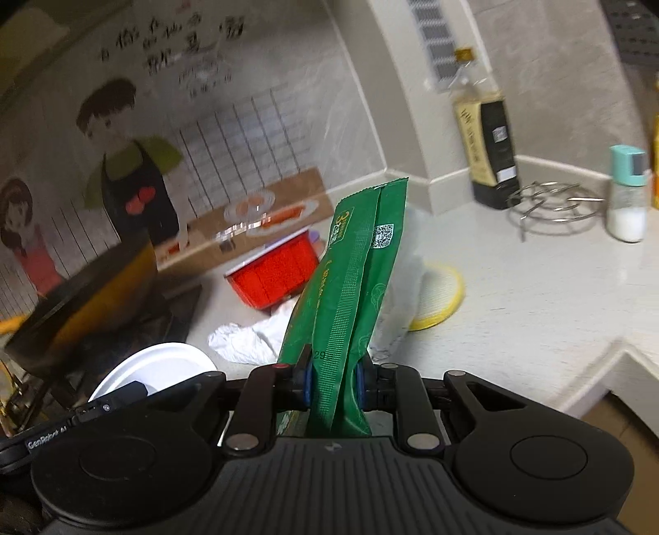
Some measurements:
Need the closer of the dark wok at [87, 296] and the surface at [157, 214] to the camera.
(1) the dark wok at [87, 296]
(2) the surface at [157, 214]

(1) the dark wok at [87, 296]

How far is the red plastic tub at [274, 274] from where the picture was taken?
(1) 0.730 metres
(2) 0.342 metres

(2) 0.342 metres

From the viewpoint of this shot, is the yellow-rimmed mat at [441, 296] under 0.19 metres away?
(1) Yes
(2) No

(2) No

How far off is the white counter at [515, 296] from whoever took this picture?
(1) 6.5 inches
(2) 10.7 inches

(2) 10.7 inches

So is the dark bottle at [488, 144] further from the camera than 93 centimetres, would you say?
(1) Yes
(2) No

(2) No

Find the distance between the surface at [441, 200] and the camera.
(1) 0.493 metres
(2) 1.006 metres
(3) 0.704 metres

(1) 0.493 metres

